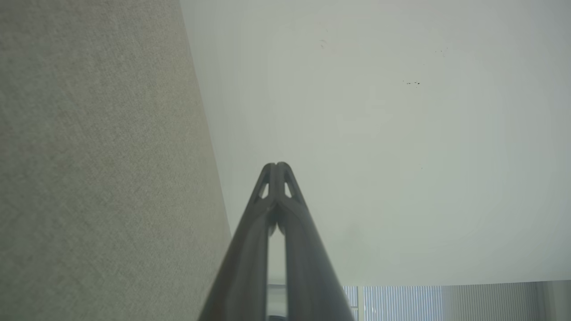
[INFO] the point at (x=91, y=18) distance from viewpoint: 0.143 meters.
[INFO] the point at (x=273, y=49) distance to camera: 0.529 meters.
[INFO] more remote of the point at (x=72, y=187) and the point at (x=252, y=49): The point at (x=252, y=49).
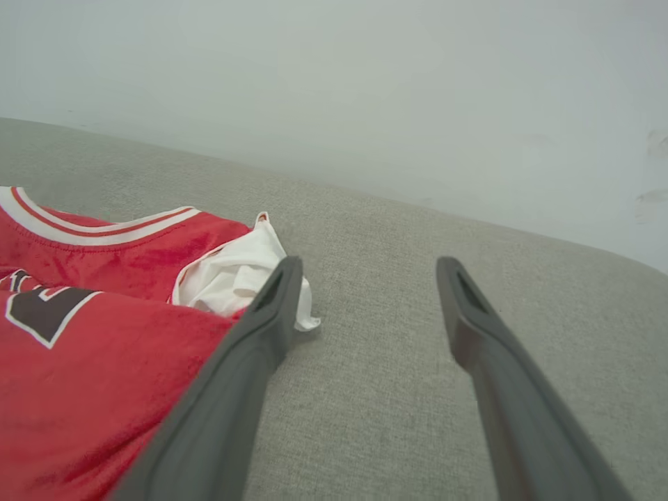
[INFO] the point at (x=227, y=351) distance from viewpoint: 0.077 meters.
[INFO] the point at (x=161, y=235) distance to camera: 0.286 meters.
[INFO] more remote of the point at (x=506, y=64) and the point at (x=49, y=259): The point at (x=506, y=64).
